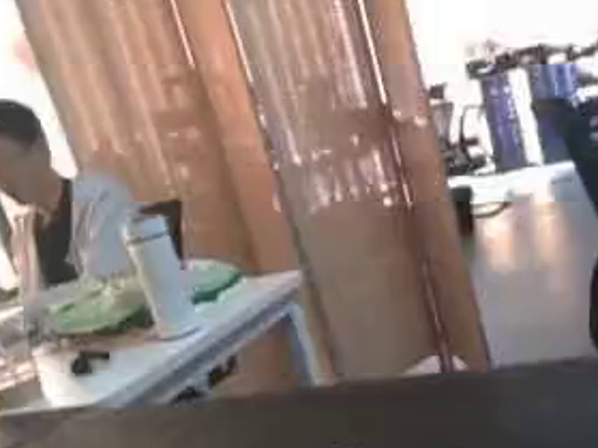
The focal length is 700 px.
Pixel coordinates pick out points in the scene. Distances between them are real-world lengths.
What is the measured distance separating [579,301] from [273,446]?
9.482ft

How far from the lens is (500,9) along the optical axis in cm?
554.4

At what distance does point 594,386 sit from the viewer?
0.543 metres

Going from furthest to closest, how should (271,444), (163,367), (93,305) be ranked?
(93,305)
(163,367)
(271,444)

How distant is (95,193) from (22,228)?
1.084ft

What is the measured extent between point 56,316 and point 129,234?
245 millimetres

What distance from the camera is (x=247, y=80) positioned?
2361 millimetres

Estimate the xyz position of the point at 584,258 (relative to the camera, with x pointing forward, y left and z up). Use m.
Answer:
(3.846, -1.653, -0.188)

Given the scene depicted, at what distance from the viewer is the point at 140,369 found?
1040 millimetres

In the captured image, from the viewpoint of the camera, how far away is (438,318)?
267.1 cm

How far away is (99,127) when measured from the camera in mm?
2664

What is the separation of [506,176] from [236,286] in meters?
4.696

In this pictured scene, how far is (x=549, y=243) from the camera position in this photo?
173.64 inches

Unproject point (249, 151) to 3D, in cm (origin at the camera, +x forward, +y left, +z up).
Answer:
(254.4, 15.1, 24.4)

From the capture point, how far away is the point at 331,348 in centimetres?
246.0

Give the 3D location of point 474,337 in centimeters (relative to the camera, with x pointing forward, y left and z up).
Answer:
(236.2, -61.2, -39.4)

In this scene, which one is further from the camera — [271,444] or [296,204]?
[296,204]

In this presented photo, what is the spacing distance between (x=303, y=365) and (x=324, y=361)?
102.6 centimetres

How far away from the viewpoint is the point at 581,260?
381.3cm

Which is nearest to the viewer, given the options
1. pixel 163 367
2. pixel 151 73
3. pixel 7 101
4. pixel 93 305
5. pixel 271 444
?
pixel 271 444

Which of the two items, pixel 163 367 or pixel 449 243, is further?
pixel 449 243

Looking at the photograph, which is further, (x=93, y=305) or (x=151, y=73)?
(x=151, y=73)

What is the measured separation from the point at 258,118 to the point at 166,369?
143.8 centimetres
